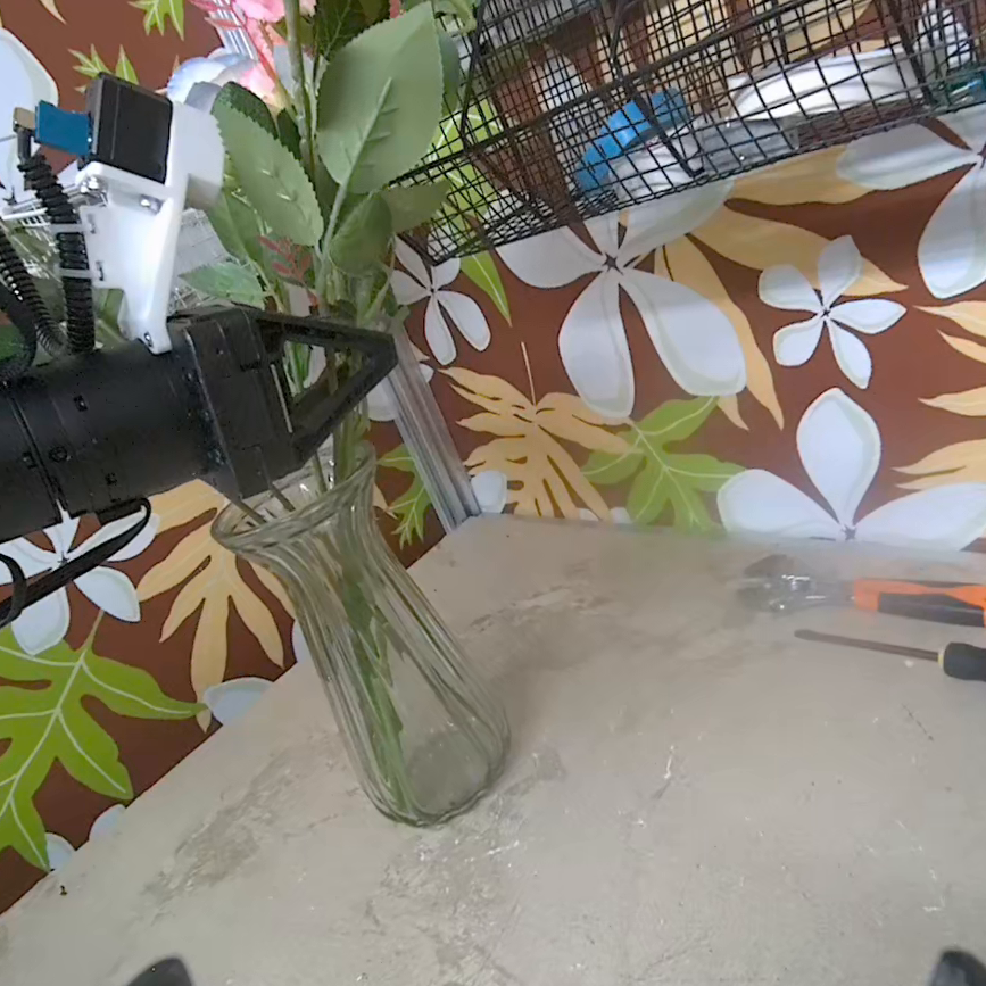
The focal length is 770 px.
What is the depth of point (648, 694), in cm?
51.8
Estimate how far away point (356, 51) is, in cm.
29.4
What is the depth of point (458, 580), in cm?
75.4
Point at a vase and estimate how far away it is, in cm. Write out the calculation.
Position in the image: (417, 709)
Edges: (298, 506), (456, 813)
Apparent span = √((456 - 298)² + (813 - 506)²) = 345 px
Actual span ≈ 20.7 cm
Depth = focal length × actual span / apparent span = 770 × 20.7 / 345 = 46.2 cm
